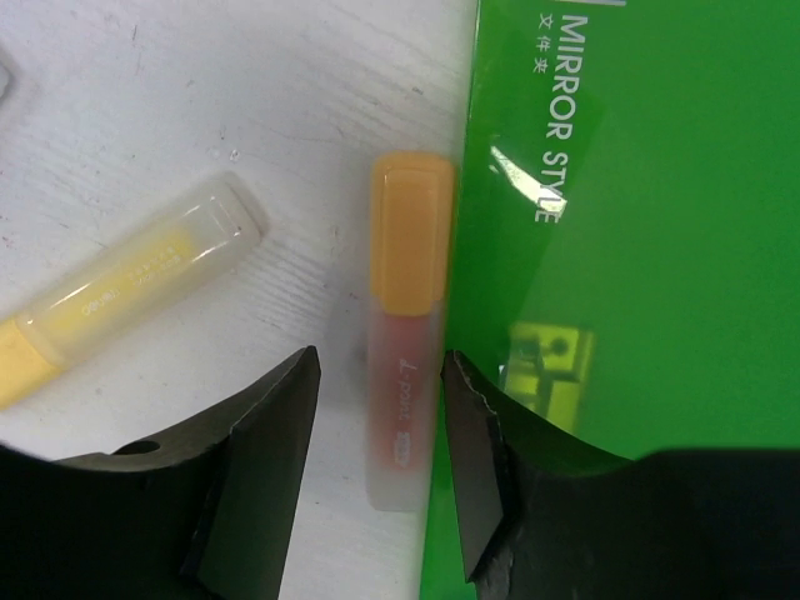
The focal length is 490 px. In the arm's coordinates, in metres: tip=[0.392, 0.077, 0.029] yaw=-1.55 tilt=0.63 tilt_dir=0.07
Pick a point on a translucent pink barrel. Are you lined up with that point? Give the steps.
Translucent pink barrel: at (404, 350)
Spot straight below the gripper: (379, 360)
Gap right in the picture: about 0.007 m
Gap up in the picture: about 0.005 m
Picture right, in the arm's axes = (cos(yaw), sin(yaw)) = (cos(-1.55), sin(-1.55)) = (0.021, -1.000)
Picture up, in the arm's axes = (-sin(yaw), cos(yaw)) = (1.000, 0.021)
Move = gap right * picture right + gap up * picture up = 0.007 * (0.021, -1.000) + 0.005 * (1.000, 0.021) = (0.005, -0.007) m
Target = tip + move = (0.392, 0.077) + (0.005, -0.007) = (0.397, 0.070) m
Length of the move = sqrt(0.005^2 + (-0.007)^2) = 0.009 m
Lined up (within 0.02 m)? 0.009 < 0.02, so yes
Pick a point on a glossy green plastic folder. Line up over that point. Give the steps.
Glossy green plastic folder: at (624, 250)
Spot straight below the gripper: (379, 360)
Gap right in the picture: about 0.072 m
Gap up in the picture: about 0.035 m
Picture right, in the arm's axes = (cos(yaw), sin(yaw)) = (cos(-1.55), sin(-1.55)) = (0.021, -1.000)
Picture up, in the arm's axes = (-sin(yaw), cos(yaw)) = (1.000, 0.021)
Move = gap right * picture right + gap up * picture up = 0.072 * (0.021, -1.000) + 0.035 * (1.000, 0.021) = (0.037, -0.071) m
Target = tip + move = (0.392, 0.077) + (0.037, -0.071) = (0.429, 0.006) m
Length of the move = sqrt(0.037^2 + (-0.071)^2) = 0.080 m
Already lined up (within 0.02 m)? 0.080 >= 0.02, so no
